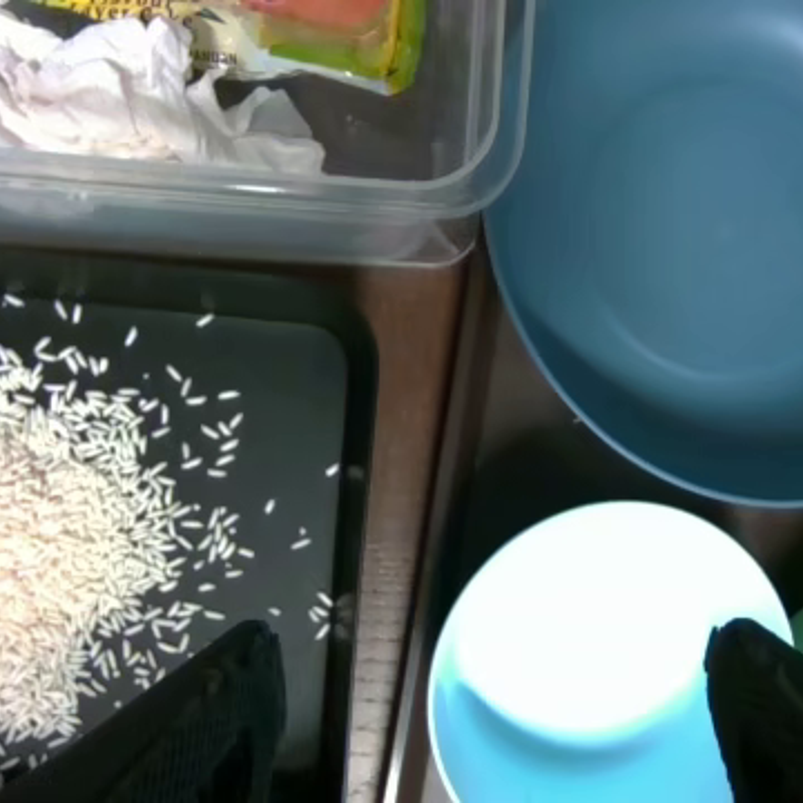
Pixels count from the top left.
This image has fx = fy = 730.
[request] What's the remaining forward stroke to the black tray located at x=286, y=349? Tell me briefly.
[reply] Still 165 mm.
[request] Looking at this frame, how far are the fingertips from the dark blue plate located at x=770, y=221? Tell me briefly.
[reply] approx 242 mm
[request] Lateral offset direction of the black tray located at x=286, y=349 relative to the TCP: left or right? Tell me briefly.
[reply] Left, as far as I can tell.
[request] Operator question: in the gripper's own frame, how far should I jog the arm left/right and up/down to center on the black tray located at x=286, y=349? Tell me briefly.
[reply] It's 71 mm to the left and 22 mm down.
